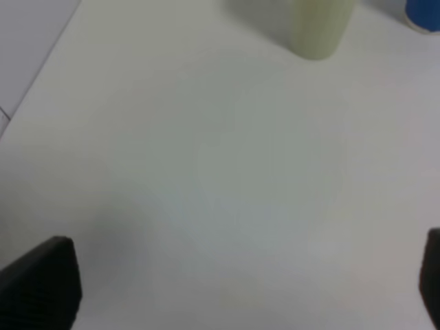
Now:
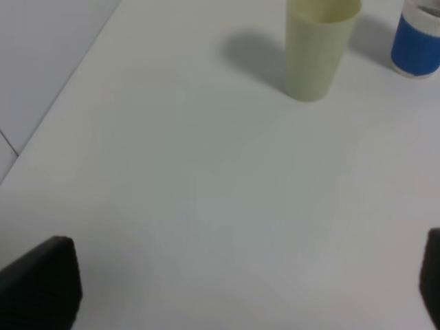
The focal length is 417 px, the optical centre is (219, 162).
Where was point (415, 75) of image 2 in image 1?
[430, 31]
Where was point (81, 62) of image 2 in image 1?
[73, 17]
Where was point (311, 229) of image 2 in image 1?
[316, 198]
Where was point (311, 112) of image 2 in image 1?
[318, 72]
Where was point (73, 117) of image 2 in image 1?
[66, 77]
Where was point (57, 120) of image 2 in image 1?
[49, 81]
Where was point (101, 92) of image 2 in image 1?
[95, 50]
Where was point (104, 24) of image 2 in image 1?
out of view
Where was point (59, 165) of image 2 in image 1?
[53, 130]
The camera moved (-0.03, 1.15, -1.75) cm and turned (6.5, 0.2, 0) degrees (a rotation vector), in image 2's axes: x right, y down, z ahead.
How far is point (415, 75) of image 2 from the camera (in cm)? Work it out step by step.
Match in image 1: (430, 31)
Lens distortion: small
Corrected for the turn = (430, 31) rotated by (-6.5, -0.2, 0) degrees = (422, 82)
Disparity in x = 422 - 415 = 7 px, too small to triangulate
Depth ≈ 48.2 cm
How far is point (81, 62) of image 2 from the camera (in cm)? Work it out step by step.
Match in image 1: (73, 17)
Lens distortion: small
Corrected for the turn = (73, 17) rotated by (-6.5, -0.2, 0) degrees = (76, 68)
Disparity in y = 68 - 62 = 6 px, too small to triangulate
Depth ≈ 51.2 cm
